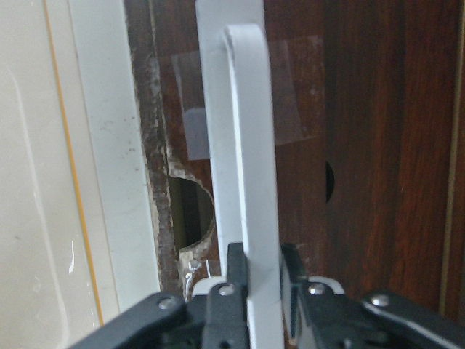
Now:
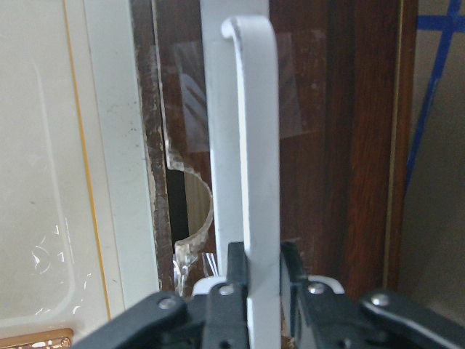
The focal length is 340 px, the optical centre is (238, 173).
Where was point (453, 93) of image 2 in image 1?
out of view
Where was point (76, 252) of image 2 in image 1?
[69, 294]
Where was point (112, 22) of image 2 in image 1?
[103, 21]
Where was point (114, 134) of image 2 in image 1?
[109, 156]
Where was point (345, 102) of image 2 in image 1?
[391, 109]
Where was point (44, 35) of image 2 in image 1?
[23, 40]
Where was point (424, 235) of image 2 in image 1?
out of view
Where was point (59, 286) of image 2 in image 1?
[52, 332]
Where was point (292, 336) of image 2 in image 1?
moved
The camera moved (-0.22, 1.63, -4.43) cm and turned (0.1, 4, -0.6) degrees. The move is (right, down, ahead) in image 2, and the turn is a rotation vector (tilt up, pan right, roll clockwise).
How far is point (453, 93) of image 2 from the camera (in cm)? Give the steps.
Same point in image 1: out of view, so can't triangulate
Depth by eye ≈ 22.8 cm
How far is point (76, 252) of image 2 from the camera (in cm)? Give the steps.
Same point in image 1: (69, 294)
Lens distortion: small
With the camera's turn undone = (69, 294) rotated by (-0.1, -4, 0.6) degrees = (37, 297)
Parallax in y = 297 - 252 = 45 px
Pixels from centre = 297 - 173 = 124 px
Depth = (focal length * move down - pixels from centre * move ahead) / parallax = (340 * 1.63 - 124 * (-4.43)) / 45 = (554.2 - (-549.32)) / 45 = 1103.52 / 45 = 24.5 cm
